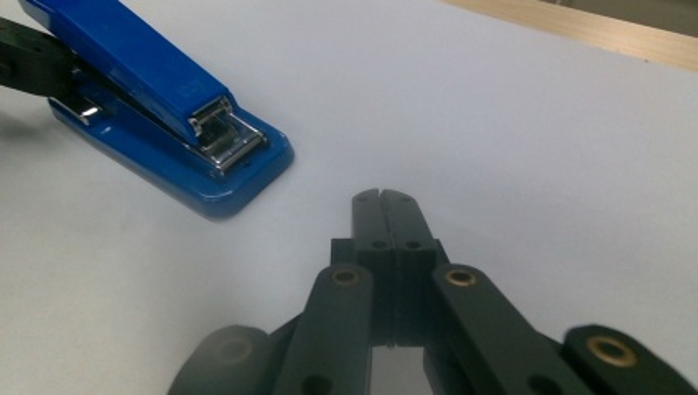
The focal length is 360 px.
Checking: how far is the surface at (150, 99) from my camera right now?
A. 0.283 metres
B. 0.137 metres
B.
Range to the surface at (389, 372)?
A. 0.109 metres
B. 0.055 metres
A.
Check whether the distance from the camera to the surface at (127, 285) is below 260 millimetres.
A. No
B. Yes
B.
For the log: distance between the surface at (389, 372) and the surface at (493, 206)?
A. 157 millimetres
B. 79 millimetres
B.
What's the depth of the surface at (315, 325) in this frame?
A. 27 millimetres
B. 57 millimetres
B.
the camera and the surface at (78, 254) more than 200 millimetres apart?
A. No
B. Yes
A.
